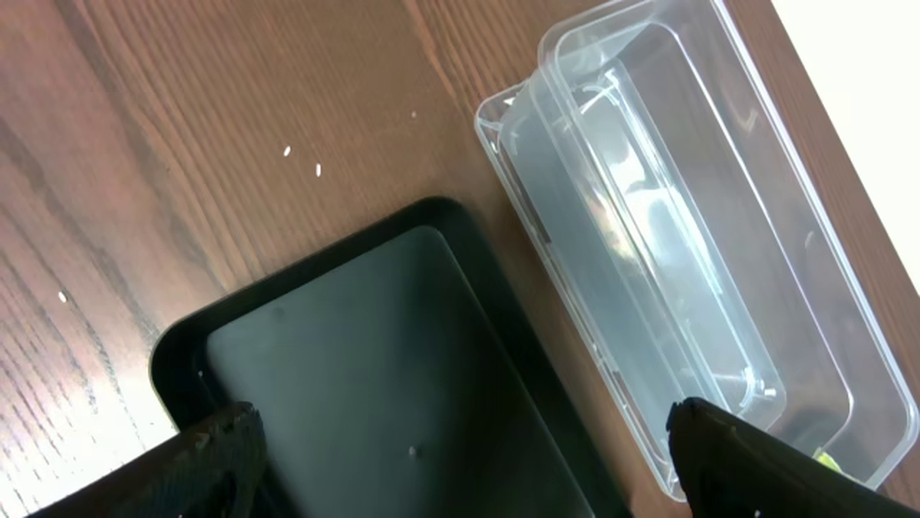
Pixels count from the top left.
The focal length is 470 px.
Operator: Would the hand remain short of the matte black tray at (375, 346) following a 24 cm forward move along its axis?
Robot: no
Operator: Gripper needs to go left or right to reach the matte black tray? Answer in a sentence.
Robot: Pretty sure it's left.
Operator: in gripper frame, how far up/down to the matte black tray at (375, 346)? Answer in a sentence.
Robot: Go 10.5 cm down.
